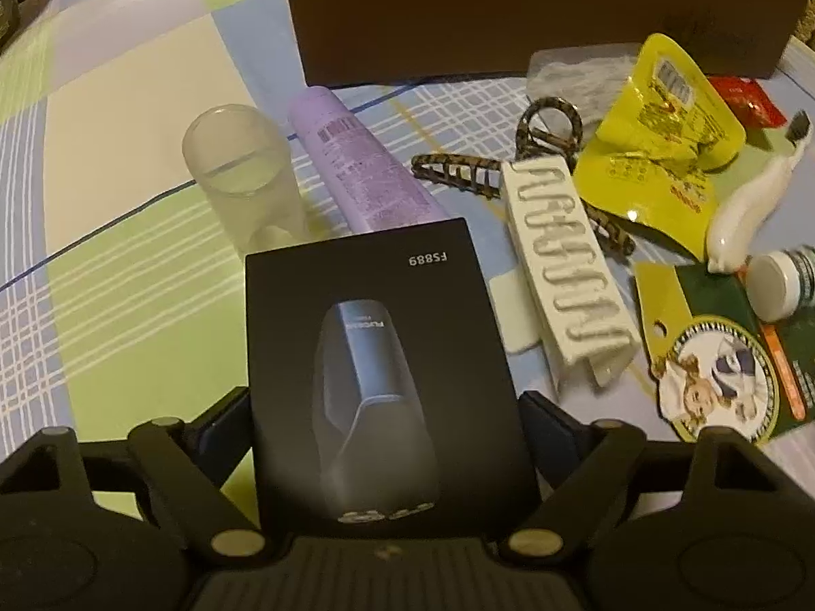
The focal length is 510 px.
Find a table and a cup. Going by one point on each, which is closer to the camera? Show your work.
Table: pixel (78, 222), depth ≈ 24.9 cm
Cup: pixel (240, 176), depth ≈ 16.4 cm
Comparison: 16.4 < 24.9
Closer to the camera: cup
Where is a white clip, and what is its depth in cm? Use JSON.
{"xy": [565, 290], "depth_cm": 16.1}
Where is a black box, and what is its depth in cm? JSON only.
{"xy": [380, 366], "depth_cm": 14.0}
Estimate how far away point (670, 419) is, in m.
0.17
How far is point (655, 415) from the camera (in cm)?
17.6
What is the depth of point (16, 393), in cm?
19.7
